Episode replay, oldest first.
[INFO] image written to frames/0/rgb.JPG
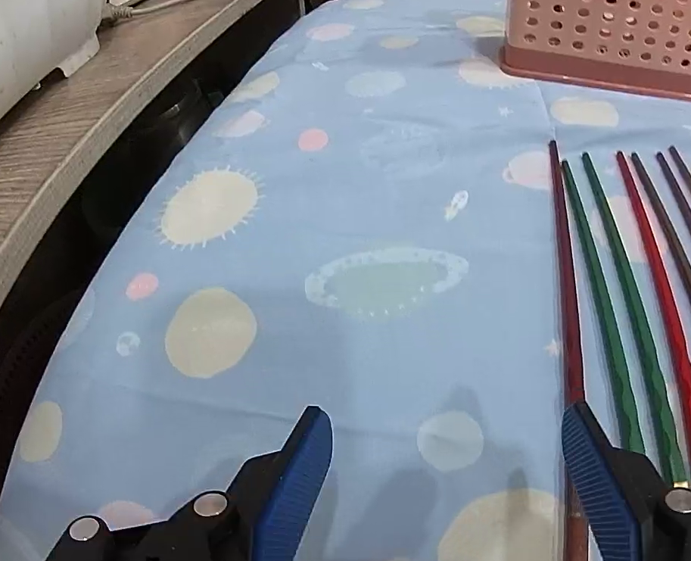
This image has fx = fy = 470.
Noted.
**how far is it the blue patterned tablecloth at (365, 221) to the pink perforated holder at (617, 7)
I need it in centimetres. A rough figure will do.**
Straight line: 25 centimetres.

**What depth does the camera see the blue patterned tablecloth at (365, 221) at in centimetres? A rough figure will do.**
It's 24 centimetres away.

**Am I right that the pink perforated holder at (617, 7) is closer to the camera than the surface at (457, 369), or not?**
no

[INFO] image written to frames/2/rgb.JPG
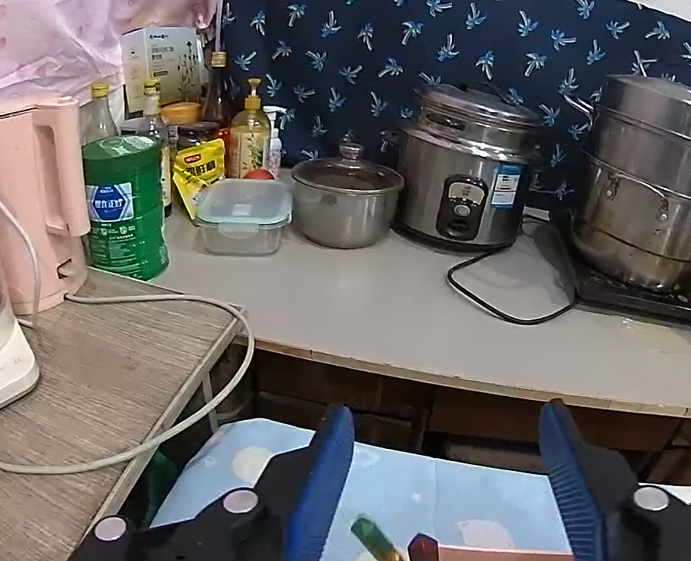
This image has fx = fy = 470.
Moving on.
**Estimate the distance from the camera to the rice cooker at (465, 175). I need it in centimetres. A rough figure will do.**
Estimated at 71 centimetres.

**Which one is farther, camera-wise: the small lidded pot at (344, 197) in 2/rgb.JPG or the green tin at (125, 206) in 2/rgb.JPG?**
The small lidded pot is farther.

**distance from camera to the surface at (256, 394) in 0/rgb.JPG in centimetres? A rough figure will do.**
It's roughly 19 centimetres from the lens.

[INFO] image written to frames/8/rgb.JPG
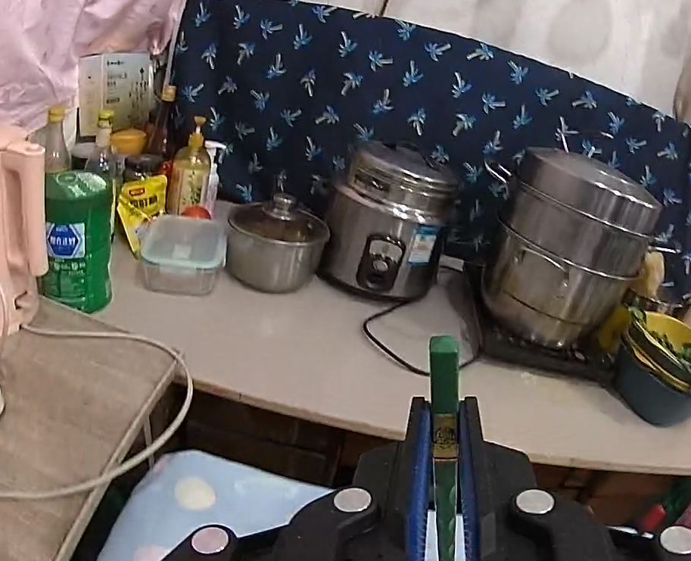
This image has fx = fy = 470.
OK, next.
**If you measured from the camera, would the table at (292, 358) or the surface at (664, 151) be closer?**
The table at (292, 358), by the look of it.

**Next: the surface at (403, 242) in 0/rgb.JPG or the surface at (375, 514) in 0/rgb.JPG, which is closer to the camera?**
The surface at (375, 514) in 0/rgb.JPG sits closer.

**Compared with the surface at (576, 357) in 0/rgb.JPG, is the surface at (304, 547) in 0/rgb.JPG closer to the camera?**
yes

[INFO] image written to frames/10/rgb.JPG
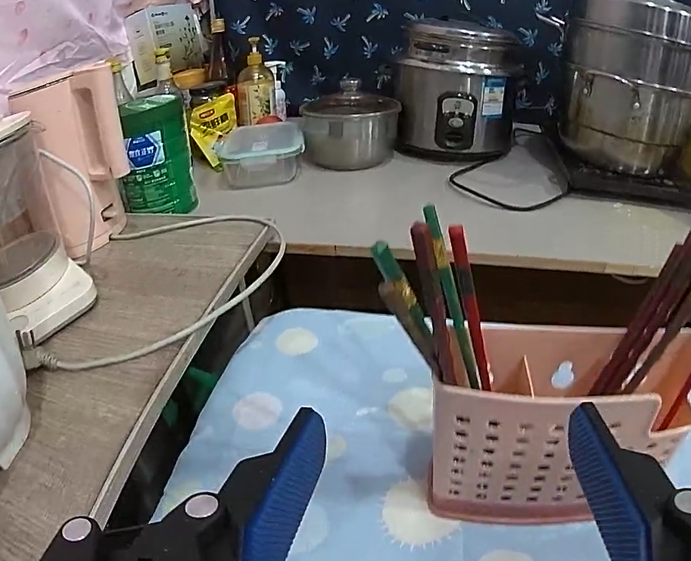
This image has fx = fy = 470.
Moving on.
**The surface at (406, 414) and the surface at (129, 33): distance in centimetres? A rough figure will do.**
Close to 94 centimetres.

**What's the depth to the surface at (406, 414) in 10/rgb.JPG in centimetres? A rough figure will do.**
About 41 centimetres.

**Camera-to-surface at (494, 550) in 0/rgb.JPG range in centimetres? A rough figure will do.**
Looks like 13 centimetres.

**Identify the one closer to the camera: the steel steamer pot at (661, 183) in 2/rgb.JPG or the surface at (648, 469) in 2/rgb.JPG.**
Going with the steel steamer pot at (661, 183) in 2/rgb.JPG.

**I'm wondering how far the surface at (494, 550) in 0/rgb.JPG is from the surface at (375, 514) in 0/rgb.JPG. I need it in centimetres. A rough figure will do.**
Around 4 centimetres, point to point.

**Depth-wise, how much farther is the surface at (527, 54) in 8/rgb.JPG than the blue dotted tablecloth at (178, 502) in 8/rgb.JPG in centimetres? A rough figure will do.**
It's 53 centimetres deeper.

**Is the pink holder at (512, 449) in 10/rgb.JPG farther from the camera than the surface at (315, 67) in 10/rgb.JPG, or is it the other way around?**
Probably the surface at (315, 67) in 10/rgb.JPG.

